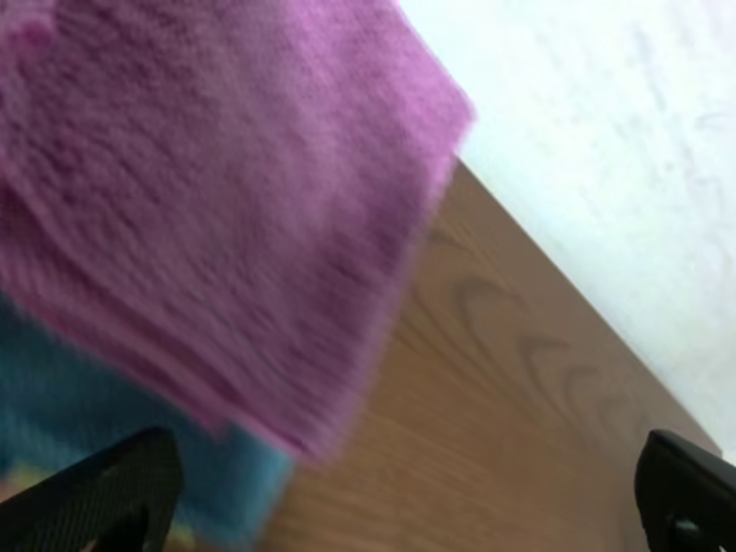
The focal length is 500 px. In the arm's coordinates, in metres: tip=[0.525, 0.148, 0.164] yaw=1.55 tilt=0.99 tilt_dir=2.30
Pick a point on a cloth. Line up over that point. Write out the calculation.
Cloth: at (20, 407)
Going straight down, the gripper lands at: (100, 395)
Gap right in the picture ~ -0.026 m
Gap up in the picture ~ -0.003 m
Picture right, in the arm's axes = (cos(yaw), sin(yaw)) = (cos(1.55), sin(1.55)) = (0.021, 1.000)
Picture up, in the arm's axes = (-sin(yaw), cos(yaw)) = (-1.000, 0.021)
Move = gap right * picture right + gap up * picture up = -0.026 * (0.021, 1.000) + (-0.003) * (-1.000, 0.021) = (0.002, -0.026) m
Target = tip + move = (0.525, 0.148) + (0.002, -0.026) = (0.527, 0.122) m
Distance to move = sqrt(0.002**2 + (-0.026)**2) = 0.026 m
Already lined up (within 0.02 m)? 0.026 >= 0.02, so no
